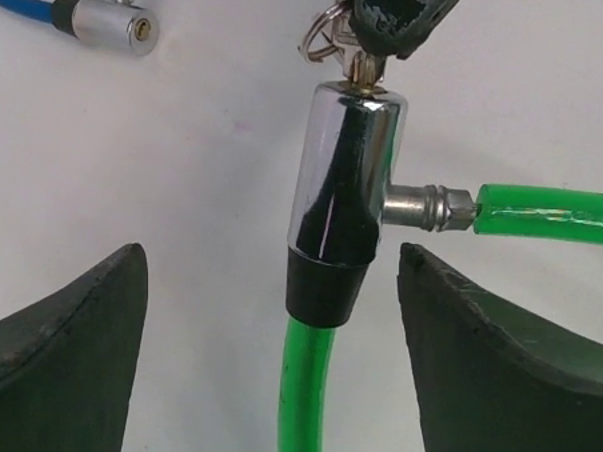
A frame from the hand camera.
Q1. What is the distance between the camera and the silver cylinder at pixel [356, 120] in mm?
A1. 115 millimetres.

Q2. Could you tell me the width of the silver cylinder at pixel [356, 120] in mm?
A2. 19 millimetres.

